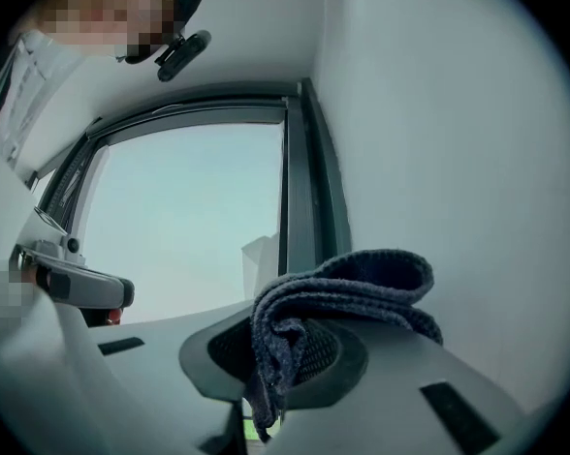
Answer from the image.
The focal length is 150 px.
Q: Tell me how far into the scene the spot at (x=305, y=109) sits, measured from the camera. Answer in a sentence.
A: The estimated depth of the spot at (x=305, y=109) from the camera is 28.2cm.
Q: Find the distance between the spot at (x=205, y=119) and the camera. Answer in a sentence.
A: The camera depth at the spot at (x=205, y=119) is 34.4cm.
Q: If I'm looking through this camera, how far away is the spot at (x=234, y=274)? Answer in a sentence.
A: The spot at (x=234, y=274) appears at a camera distance of 29.4cm.
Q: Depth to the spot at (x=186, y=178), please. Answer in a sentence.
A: The spot at (x=186, y=178) has a depth from the camera of 33.7cm.
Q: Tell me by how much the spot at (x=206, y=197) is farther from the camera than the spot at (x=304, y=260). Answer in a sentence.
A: The range offset of the spot at (x=206, y=197) beyond the spot at (x=304, y=260) is 16.4cm.
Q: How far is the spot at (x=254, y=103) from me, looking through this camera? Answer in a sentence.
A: Measured from the camera, the spot at (x=254, y=103) is 30.3cm away.
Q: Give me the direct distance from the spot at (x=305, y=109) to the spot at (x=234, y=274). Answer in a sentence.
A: The spot at (x=305, y=109) and the spot at (x=234, y=274) sit about 40.1cm from each other.
